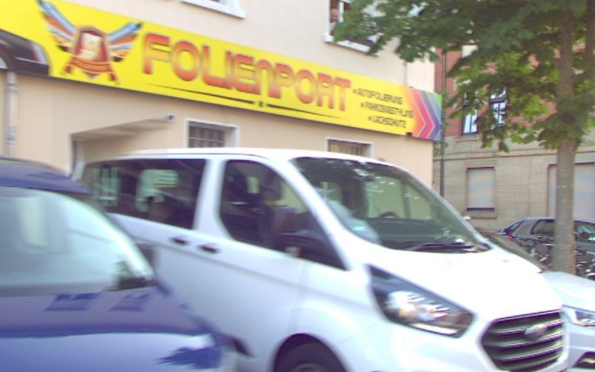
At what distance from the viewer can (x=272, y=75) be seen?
11901 millimetres

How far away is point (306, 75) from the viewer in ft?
41.1

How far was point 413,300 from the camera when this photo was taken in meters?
4.26

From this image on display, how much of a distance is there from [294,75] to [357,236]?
821 cm

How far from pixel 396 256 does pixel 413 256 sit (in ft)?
0.40

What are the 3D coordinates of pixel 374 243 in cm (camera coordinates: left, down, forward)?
(-47, 35, 437)

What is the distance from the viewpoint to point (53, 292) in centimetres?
314

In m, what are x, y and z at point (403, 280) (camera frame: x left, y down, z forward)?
(-0.61, 0.54, 4.11)

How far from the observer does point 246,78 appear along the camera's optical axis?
1143 cm

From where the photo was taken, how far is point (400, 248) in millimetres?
4340

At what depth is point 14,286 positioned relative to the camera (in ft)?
10.4

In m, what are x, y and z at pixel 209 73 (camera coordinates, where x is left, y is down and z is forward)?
(1.43, -1.72, 10.84)

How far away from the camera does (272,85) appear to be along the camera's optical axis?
11860 millimetres

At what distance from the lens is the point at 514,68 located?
1087 cm

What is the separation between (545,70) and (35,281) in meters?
8.80
